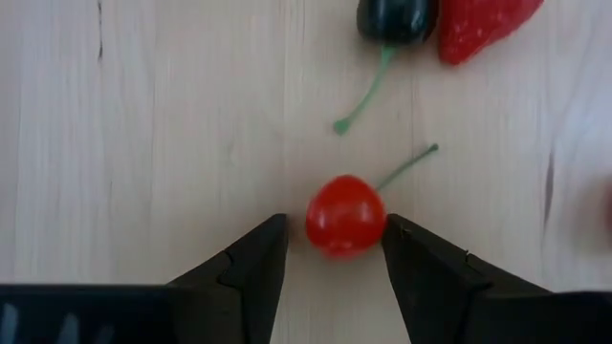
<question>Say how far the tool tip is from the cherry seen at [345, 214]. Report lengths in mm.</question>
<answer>17</answer>
